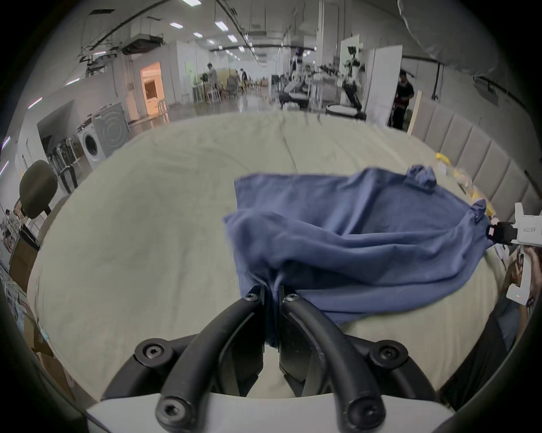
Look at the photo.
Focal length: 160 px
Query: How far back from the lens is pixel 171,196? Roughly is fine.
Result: 26cm.
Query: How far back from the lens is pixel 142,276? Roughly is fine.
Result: 16cm.
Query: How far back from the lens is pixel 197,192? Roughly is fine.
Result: 27cm.
